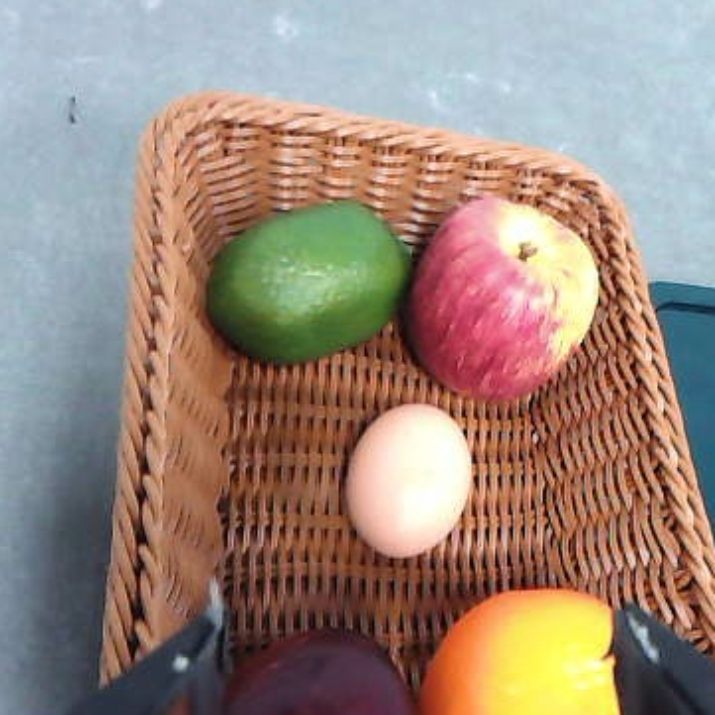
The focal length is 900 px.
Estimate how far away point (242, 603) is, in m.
0.308
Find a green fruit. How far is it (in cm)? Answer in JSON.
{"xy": [309, 282], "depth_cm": 31.7}
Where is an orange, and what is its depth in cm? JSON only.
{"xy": [519, 708], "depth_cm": 26.0}
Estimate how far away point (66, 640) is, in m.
0.295
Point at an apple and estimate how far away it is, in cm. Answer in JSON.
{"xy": [504, 300], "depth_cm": 32.2}
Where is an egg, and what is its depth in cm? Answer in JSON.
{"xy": [410, 460], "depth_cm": 31.3}
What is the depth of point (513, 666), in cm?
26.6
